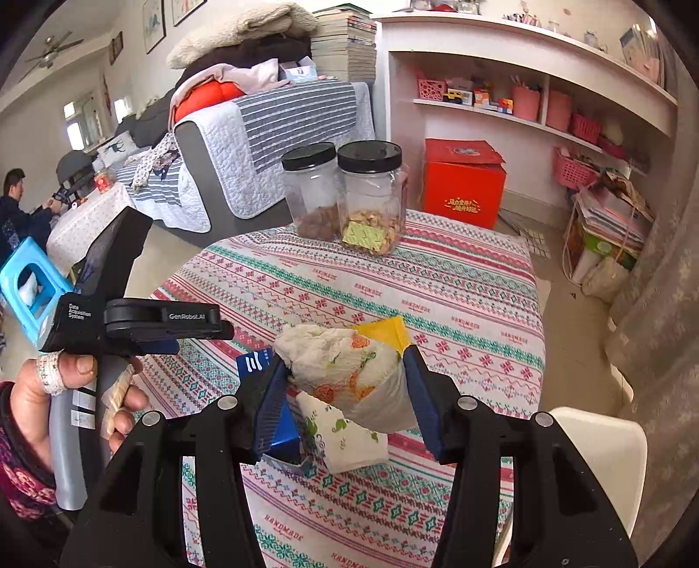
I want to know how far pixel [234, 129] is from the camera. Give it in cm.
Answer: 52.2 cm
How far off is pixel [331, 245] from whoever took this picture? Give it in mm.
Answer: 455 mm
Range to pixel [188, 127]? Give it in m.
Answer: 0.477 m
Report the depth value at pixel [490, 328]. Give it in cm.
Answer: 31.5 cm
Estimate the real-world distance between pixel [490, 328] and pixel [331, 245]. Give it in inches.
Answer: 11.2 in
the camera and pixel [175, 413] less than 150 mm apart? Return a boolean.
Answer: False
